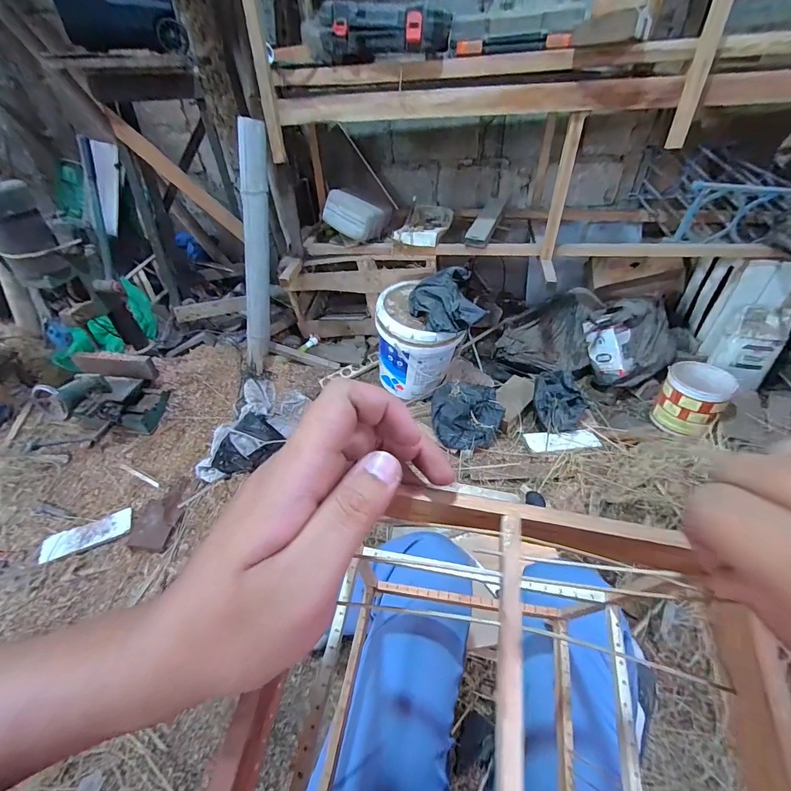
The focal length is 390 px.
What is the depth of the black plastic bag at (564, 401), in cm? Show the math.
Endpoints: (560, 370), (560, 432)
Physical span ~ 20.9 cm
Span in the image = 432 - 370 = 62 px
Depth = focal length * physical span / span in the image = 390 * 20.9 / 62 = 131.5 cm
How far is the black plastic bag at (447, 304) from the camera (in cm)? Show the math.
Endpoints: (408, 300), (471, 276)
Physical span ~ 20.7 cm
Span in the image = sqrt((471 - 408)**2 + (300 - 276)**2) = 67 px
Depth = focal length * physical span / span in the image = 390 * 20.7 / 67 = 120.5 cm
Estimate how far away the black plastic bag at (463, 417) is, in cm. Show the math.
Endpoints: (430, 416), (504, 416)
Physical span ~ 24.5 cm
Span in the image = 504 - 430 = 74 px
Depth = focal length * physical span / span in the image = 390 * 24.5 / 74 = 129.1 cm
